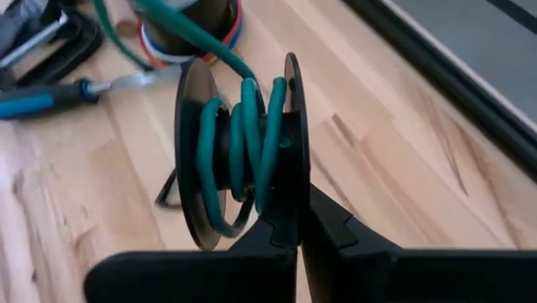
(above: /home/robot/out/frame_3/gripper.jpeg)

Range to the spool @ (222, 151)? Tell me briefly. Around 10.4 cm.
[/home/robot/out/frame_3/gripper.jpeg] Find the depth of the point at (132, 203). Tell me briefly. 28.1 cm or so.
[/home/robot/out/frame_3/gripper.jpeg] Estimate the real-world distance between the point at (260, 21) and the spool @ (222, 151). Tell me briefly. My estimate is 28.7 cm.
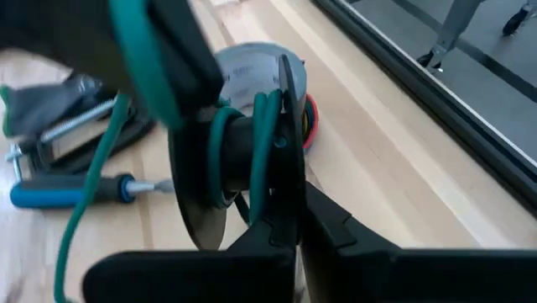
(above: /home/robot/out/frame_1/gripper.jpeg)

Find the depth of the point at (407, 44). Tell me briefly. That's 148.7 cm.
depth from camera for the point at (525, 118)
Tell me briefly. Around 114.3 cm.
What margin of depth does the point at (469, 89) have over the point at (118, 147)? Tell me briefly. Roughly 94.4 cm.
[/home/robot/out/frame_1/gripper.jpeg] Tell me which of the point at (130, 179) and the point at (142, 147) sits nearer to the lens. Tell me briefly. The point at (130, 179) is in front.
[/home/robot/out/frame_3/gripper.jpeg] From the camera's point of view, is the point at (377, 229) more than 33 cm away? No.
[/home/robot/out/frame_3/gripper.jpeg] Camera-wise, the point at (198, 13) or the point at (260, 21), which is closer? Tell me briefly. The point at (198, 13) is closer to the camera.
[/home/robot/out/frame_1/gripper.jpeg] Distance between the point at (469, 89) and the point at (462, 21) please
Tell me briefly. Around 32.7 cm, point to point.
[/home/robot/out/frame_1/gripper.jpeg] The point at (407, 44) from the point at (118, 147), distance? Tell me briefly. Just about 161.3 cm.
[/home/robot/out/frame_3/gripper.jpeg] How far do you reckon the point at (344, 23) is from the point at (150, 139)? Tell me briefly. roughly 26.2 cm
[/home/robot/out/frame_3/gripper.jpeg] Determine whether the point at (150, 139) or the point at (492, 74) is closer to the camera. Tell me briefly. The point at (150, 139) is the nearer one.
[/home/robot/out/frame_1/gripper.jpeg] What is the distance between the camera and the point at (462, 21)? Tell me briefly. Looks like 109.1 cm.
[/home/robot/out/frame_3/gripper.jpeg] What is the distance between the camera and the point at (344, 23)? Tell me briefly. The point at (344, 23) sits about 32.1 cm away.
